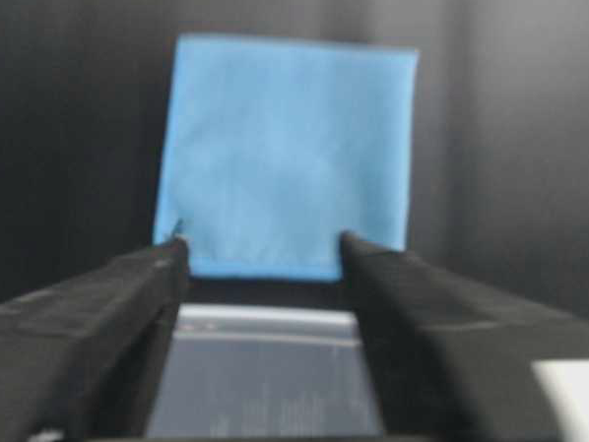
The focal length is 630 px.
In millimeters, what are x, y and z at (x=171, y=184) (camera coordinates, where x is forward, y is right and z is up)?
(379, -75, 22)

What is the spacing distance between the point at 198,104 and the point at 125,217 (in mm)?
83

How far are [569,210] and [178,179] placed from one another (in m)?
0.235

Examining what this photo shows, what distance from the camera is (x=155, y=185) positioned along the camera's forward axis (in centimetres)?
38.1

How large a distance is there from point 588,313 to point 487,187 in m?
0.092

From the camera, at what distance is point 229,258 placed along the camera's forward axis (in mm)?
370

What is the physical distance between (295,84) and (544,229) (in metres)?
0.174

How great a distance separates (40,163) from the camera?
38.3cm

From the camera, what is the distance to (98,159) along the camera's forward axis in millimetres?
383

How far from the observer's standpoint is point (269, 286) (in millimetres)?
372

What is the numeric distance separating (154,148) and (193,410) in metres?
0.159

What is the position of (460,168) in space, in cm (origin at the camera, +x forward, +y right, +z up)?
(38.3, 10.1, 3.2)

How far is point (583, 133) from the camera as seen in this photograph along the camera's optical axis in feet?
1.266

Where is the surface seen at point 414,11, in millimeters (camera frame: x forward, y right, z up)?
(409, 78, 136)

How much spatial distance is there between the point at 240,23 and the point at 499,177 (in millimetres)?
191

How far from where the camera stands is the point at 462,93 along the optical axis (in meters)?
0.394

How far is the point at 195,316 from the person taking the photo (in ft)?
1.044

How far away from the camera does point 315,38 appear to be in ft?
1.325
